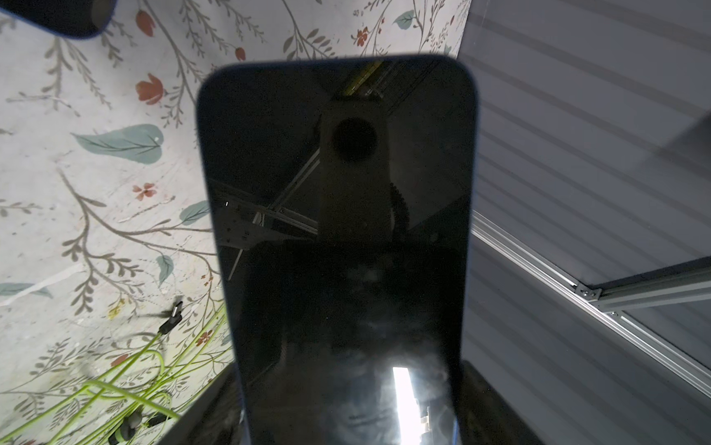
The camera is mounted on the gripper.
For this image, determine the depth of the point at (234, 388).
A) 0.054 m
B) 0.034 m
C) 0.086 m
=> C) 0.086 m
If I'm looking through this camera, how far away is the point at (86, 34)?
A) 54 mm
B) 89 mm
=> B) 89 mm
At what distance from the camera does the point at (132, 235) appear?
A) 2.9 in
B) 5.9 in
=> B) 5.9 in
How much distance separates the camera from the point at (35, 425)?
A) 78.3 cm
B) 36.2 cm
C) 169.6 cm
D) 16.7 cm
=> D) 16.7 cm
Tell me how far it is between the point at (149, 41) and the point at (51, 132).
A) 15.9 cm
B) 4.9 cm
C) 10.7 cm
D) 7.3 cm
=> B) 4.9 cm
